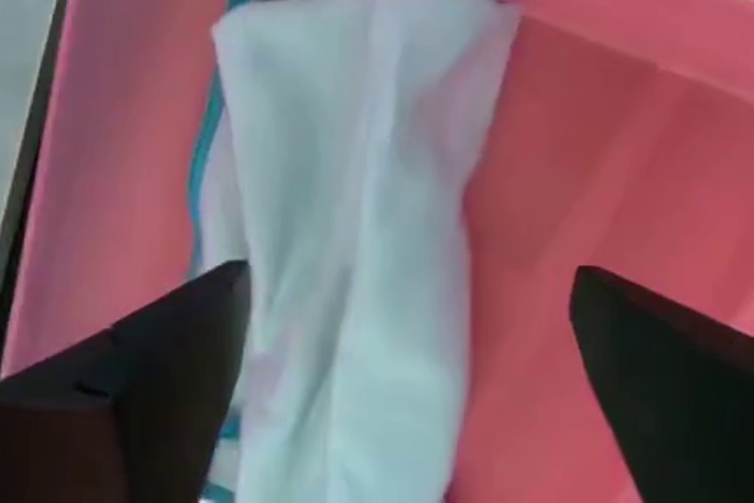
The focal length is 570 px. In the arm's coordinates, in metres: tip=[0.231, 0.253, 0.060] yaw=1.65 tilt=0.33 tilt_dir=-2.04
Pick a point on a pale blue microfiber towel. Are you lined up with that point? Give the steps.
Pale blue microfiber towel: at (360, 206)
Spot straight below the gripper: (450, 234)
Error right in the image ≈ -0.022 m
Error up in the image ≈ 0.008 m
Image right, in the arm's axes = (cos(yaw), sin(yaw)) = (cos(1.65), sin(1.65)) = (-0.079, 0.997)
Image up, in the arm's axes = (-sin(yaw), cos(yaw)) = (-0.997, -0.079)
Move = error right × image right + error up × image up = -0.022 × (-0.079, 0.997) + 0.008 × (-0.997, -0.079) = (-0.006, -0.023) m
New position = tip + move = (0.231, 0.253) + (-0.006, -0.023) = (0.225, 0.230) m
Length of the move = √((-0.006)² + (-0.023)²) = 0.024 m
Lined up (within 0.02 m)? 0.024 ≥ 0.02, so no
